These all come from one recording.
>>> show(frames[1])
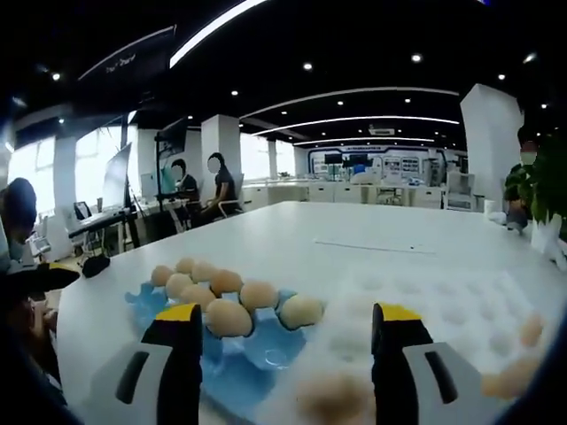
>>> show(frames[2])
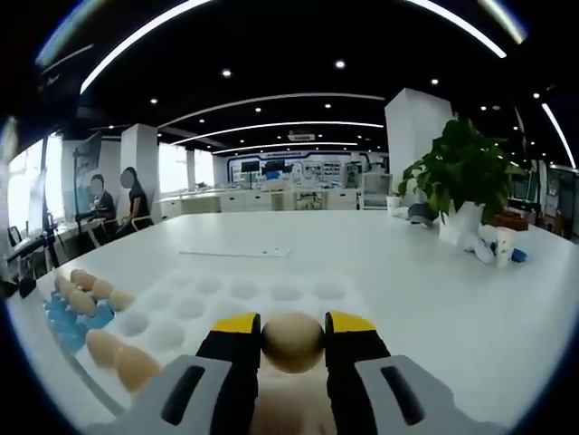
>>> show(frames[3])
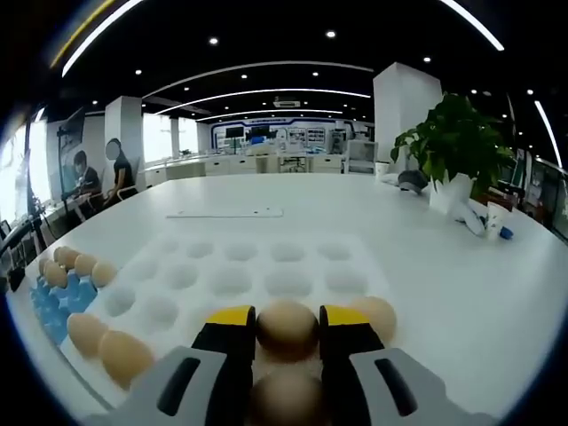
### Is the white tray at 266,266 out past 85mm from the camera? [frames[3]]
Yes

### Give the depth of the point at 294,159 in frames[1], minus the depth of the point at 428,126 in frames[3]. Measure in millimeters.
5839

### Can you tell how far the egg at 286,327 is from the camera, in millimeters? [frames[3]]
91

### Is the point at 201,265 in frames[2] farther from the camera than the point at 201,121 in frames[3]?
No

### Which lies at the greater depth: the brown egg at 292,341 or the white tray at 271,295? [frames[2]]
white tray

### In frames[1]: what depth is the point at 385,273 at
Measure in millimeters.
227

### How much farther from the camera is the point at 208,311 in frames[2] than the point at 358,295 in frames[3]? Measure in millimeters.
44

